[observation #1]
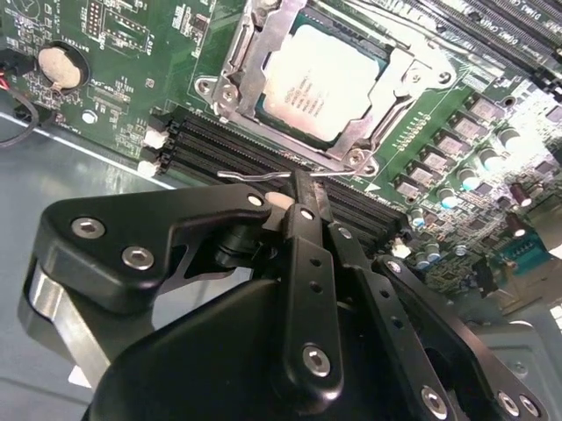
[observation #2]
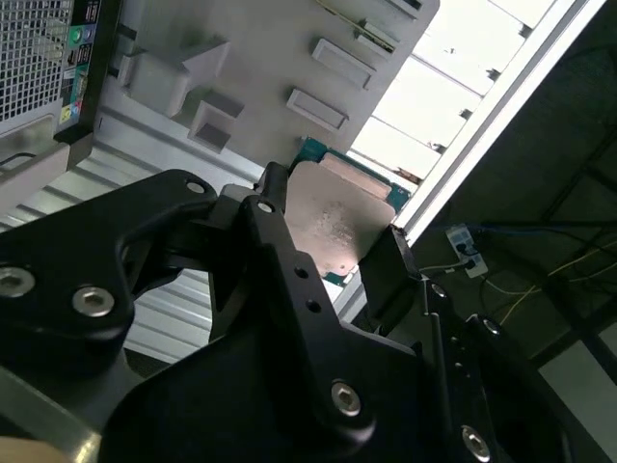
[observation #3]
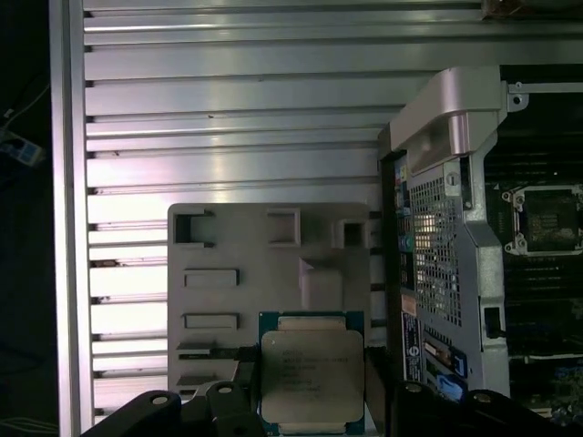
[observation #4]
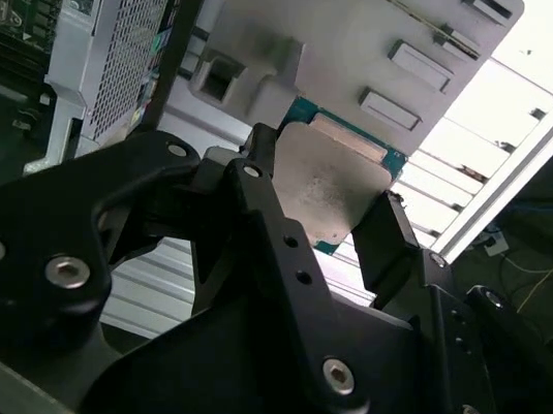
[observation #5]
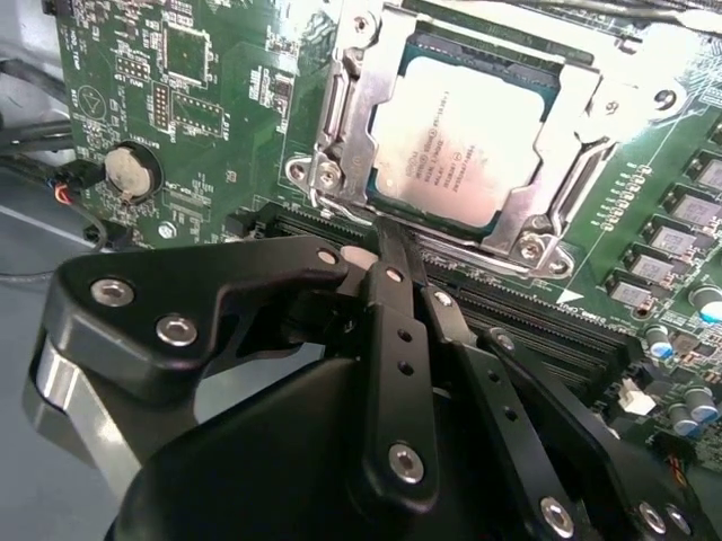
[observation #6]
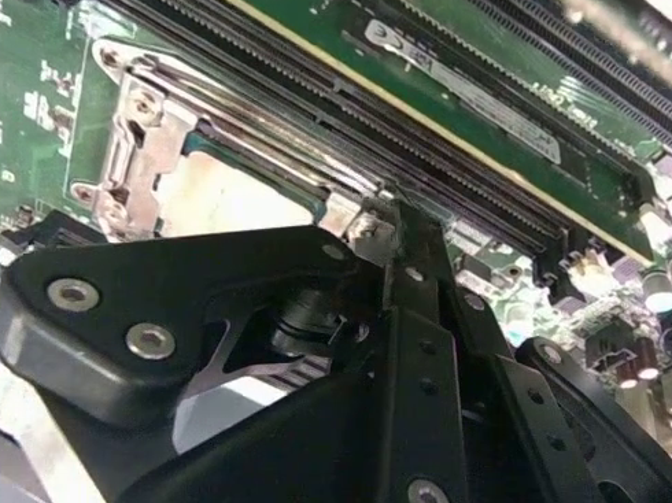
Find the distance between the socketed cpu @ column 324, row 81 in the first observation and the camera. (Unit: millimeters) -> Roughly 153 millimeters.
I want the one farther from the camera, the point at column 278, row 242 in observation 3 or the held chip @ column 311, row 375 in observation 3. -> I think the point at column 278, row 242 in observation 3.
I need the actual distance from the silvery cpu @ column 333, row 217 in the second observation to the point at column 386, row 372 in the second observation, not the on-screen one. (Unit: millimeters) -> Around 72 millimeters.
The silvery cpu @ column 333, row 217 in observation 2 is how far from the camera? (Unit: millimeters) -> Depth: 144 millimeters.
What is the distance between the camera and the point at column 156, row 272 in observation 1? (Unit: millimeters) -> Roughly 69 millimeters.
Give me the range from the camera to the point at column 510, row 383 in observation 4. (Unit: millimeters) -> Maybe 92 millimeters.
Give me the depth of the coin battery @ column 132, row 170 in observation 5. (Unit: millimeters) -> Roughly 172 millimeters from the viewpoint.
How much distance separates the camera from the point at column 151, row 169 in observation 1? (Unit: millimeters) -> 186 millimeters or so.
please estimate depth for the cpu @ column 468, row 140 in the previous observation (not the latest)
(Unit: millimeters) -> I'd estimate 129 millimeters.
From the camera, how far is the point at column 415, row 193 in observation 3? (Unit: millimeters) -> About 330 millimeters from the camera.
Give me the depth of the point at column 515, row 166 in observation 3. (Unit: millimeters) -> Roughly 384 millimeters.
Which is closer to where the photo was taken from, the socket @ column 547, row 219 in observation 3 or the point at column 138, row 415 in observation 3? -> It looks like the point at column 138, row 415 in observation 3 is nearer.
